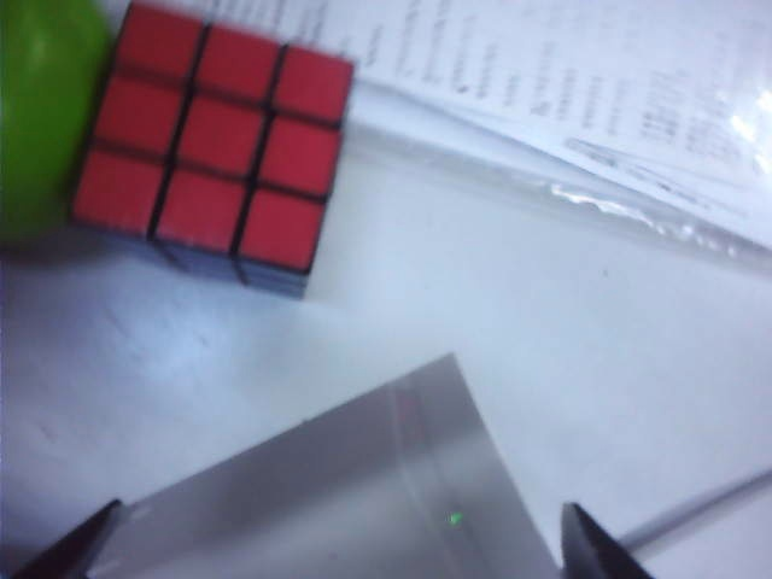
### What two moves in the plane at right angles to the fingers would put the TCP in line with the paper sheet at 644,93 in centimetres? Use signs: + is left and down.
[-10, -4]

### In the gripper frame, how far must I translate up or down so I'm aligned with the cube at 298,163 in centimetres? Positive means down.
-4

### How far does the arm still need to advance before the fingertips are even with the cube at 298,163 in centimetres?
7

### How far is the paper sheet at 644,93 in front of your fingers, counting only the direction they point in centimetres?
15

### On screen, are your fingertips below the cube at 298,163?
yes

